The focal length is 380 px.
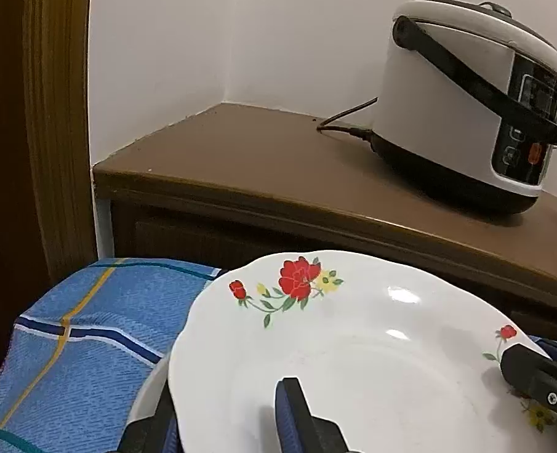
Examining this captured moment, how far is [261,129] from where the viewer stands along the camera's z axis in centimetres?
48.2

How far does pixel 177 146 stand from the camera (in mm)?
364

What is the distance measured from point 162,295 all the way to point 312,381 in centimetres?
11.7

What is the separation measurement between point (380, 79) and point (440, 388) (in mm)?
555

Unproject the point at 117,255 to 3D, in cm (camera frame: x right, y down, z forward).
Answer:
(-15.1, 2.4, 33.4)

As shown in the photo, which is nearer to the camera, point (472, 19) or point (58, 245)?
point (58, 245)

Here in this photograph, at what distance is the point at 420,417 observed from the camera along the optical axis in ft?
0.46

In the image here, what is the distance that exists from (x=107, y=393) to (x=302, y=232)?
0.605 ft

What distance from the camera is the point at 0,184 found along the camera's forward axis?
214 mm

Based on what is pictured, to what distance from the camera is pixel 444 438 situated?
0.435 ft

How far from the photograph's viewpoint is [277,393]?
111 millimetres

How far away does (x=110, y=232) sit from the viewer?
0.33 meters

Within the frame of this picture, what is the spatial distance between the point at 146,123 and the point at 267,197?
0.586ft

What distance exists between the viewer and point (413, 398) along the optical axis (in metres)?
0.15

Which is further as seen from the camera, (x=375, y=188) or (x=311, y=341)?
(x=375, y=188)

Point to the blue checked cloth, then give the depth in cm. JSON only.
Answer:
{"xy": [77, 372], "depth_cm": 15.6}

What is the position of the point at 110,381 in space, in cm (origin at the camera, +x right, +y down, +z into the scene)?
(-8.0, 7.3, 15.7)

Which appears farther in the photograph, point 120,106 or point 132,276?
point 120,106
